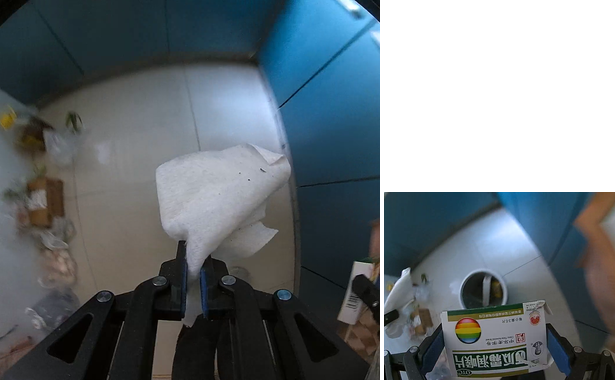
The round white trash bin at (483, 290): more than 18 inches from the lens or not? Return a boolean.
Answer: True
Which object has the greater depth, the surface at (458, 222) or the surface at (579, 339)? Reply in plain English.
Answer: Seen from the camera, of the surface at (458, 222) and the surface at (579, 339) the further one is the surface at (458, 222).
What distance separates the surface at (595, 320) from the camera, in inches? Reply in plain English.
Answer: The camera's distance to the surface at (595, 320) comes out to 12 inches.
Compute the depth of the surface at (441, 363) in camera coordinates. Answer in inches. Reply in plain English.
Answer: The camera is separated from the surface at (441, 363) by 30 inches.
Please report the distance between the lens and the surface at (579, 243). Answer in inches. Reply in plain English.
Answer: Measured from the camera, the surface at (579, 243) is 9 inches away.
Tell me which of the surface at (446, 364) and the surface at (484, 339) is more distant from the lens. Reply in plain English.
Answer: Of the surface at (446, 364) and the surface at (484, 339), the one farther from the camera is the surface at (446, 364).
